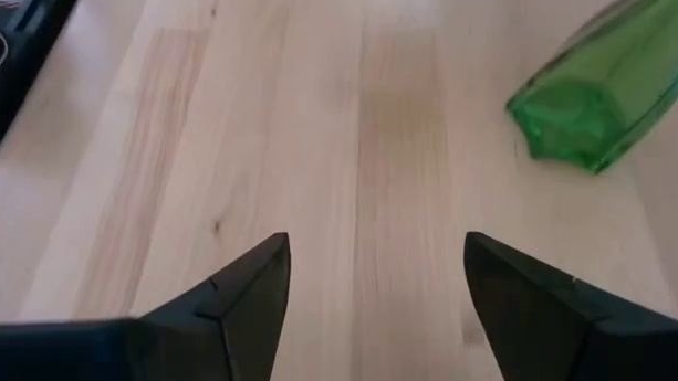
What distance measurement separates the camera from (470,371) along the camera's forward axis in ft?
0.478

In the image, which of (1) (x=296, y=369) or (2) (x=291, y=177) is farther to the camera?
(2) (x=291, y=177)

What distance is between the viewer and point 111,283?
159mm

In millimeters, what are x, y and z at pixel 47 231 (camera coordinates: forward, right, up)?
(169, -138, -19)

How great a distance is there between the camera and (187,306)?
6.3cm

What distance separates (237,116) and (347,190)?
0.074m

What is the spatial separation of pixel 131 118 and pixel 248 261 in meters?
0.156

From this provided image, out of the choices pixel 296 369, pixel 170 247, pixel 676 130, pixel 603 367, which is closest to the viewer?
pixel 603 367

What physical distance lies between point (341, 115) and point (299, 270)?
0.285ft

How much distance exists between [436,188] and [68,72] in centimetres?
22.0

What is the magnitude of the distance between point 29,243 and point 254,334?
0.158 metres

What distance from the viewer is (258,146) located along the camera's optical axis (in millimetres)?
188

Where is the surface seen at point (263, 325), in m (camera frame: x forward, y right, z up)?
(0.077, -0.016, -0.029)

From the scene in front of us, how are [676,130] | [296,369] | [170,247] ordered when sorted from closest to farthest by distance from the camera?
[296,369], [170,247], [676,130]

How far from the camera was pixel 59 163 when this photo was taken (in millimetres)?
184

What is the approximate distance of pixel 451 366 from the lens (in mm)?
146

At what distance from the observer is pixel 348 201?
176 millimetres

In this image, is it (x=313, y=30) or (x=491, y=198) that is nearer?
(x=491, y=198)

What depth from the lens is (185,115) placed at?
0.196 metres

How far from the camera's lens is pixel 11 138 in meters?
0.190

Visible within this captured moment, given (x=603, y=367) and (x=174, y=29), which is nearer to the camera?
(x=603, y=367)

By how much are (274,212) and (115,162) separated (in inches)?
3.47

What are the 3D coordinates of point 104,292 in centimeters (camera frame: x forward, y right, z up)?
(15.8, -10.3, -4.5)
